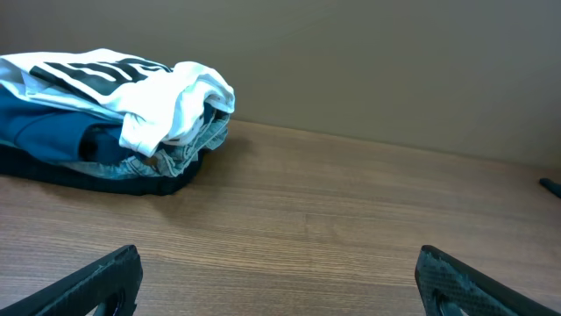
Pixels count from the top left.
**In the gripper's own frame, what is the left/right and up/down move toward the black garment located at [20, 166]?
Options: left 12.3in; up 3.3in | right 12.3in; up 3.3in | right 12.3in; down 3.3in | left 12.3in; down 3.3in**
left 12.3in; down 3.3in

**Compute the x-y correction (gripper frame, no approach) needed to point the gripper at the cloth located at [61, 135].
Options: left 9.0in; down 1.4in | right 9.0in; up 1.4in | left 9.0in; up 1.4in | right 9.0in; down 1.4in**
left 9.0in; down 1.4in

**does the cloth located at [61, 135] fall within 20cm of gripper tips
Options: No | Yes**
No

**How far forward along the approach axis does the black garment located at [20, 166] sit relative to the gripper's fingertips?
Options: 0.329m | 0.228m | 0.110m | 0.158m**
0.228m

